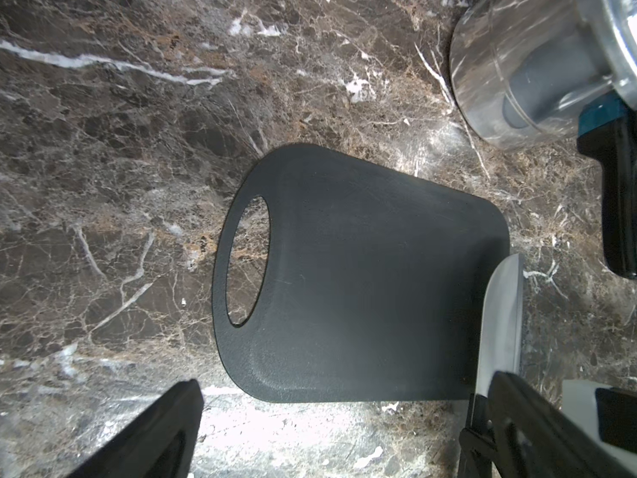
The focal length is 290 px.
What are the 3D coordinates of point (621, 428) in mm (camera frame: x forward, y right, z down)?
(165, 186, 109)

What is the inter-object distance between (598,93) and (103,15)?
384mm

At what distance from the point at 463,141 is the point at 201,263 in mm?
301

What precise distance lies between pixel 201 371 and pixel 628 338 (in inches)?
22.84

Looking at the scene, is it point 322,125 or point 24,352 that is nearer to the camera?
point 24,352

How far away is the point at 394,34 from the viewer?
0.297m

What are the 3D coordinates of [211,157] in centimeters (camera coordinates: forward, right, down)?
(23.7, -8.5, -6.2)

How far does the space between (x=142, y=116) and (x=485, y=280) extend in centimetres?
36.2

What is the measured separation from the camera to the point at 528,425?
7.3 cm

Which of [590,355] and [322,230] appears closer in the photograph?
[322,230]

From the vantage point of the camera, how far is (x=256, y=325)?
0.241m

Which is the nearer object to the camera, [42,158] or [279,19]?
[42,158]

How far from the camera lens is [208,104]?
238mm

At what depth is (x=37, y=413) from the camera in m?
0.201

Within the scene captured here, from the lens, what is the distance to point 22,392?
0.199 meters

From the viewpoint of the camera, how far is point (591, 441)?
0.062 meters

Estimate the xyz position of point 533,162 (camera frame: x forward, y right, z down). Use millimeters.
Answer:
(357, 284, -94)

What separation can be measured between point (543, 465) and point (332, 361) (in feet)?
0.655

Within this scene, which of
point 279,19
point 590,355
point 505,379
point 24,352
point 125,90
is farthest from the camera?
point 590,355

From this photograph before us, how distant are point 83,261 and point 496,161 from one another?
0.412 m

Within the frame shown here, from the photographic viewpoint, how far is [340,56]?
27.6 cm

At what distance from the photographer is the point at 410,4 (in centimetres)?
30.5

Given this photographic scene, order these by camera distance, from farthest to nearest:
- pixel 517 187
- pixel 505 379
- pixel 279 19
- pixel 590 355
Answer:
pixel 590 355 → pixel 517 187 → pixel 279 19 → pixel 505 379
